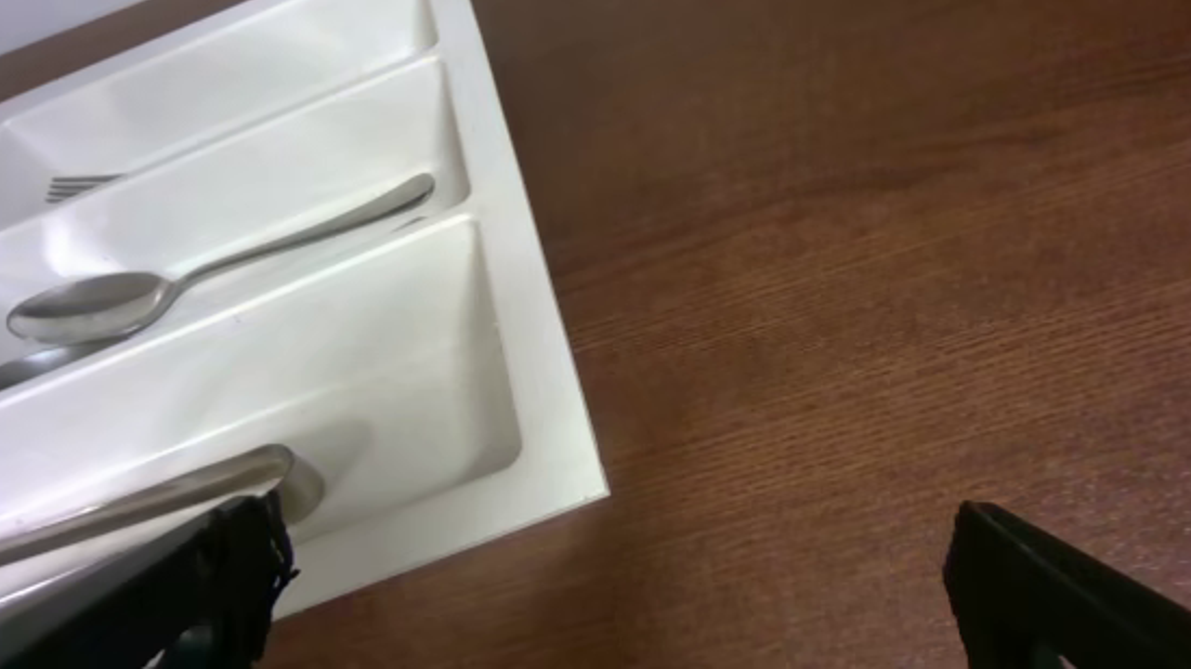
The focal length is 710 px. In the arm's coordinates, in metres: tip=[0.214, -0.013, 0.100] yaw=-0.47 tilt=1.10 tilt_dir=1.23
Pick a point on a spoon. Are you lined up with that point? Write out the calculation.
Spoon: pixel (100, 308)
Going straight down, the gripper lands at: (713, 667)
Error right in the image ~ -0.255 m
Error up in the image ~ 0.146 m
Image right, in the arm's axes = (cos(yaw), sin(yaw)) = (cos(-0.47), sin(-0.47)) = (0.892, -0.453)
Image up, in the arm's axes = (-sin(yaw), cos(yaw)) = (0.453, 0.892)
Move = error right * image right + error up * image up = -0.255 * (0.892, -0.453) + 0.146 * (0.453, 0.892) = (-0.161, 0.246) m
New position = tip + move = (0.214, -0.013) + (-0.161, 0.246) = (0.053, 0.233) m
Length of the move = sqrt((-0.161)**2 + 0.246**2) = 0.294 m
Lined up (within 0.02 m)? 0.294 >= 0.02, so no
